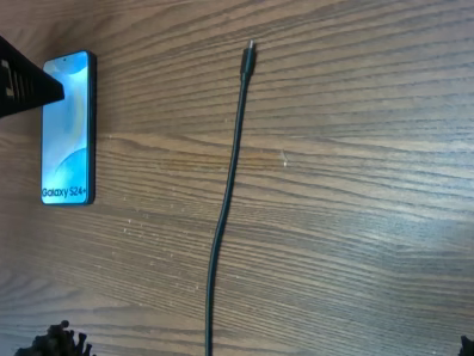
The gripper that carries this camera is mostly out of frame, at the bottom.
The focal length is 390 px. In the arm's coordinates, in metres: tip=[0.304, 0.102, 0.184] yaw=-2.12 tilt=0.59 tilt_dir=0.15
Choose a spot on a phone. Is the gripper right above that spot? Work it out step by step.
Phone: pixel (67, 175)
Spot straight below the gripper: (389, 265)
Offset right in the picture ≈ -0.322 m
Offset up in the picture ≈ 0.075 m
Picture right, in the arm's axes = (cos(yaw), sin(yaw)) = (cos(-2.12), sin(-2.12)) = (-0.522, -0.853)
Picture up, in the arm's axes = (-sin(yaw), cos(yaw)) = (0.853, -0.522)
Move = offset right × picture right + offset up × picture up = -0.322 × (-0.522, -0.853) + 0.075 × (0.853, -0.522) = (0.232, 0.236) m
Target = tip + move = (0.304, 0.102) + (0.232, 0.236) = (0.536, 0.338) m
Length of the move = √(0.232² + 0.236²) = 0.331 m
Lined up (within 0.02 m)? 0.331 ≥ 0.02, so no
